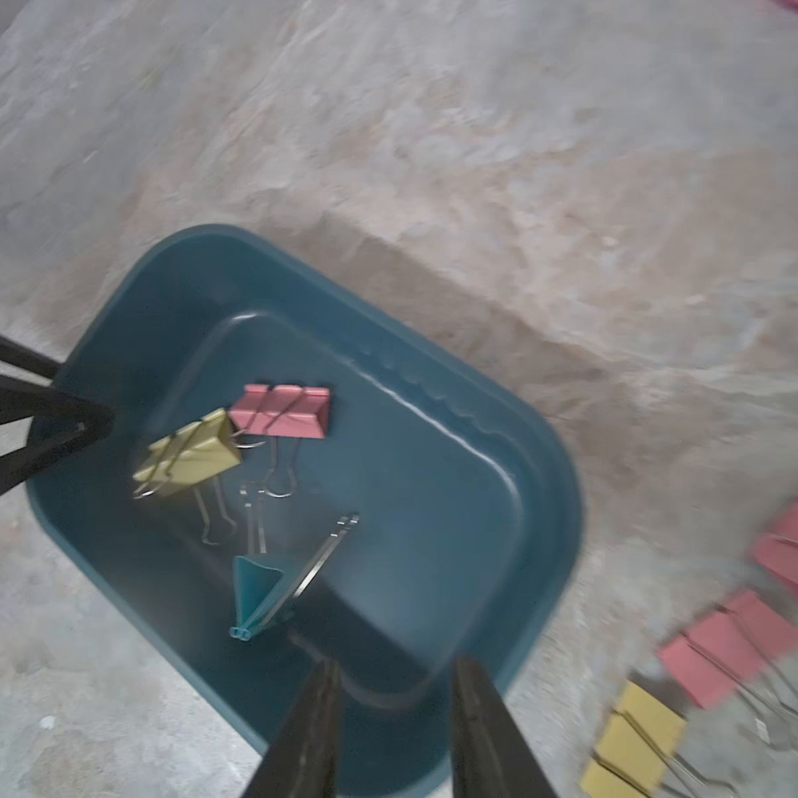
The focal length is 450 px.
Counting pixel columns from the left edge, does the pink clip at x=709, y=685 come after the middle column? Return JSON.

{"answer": "yes"}

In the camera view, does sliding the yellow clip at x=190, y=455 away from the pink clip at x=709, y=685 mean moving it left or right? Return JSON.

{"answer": "left"}

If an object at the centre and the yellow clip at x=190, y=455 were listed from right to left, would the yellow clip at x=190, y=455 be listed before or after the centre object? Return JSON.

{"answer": "after"}

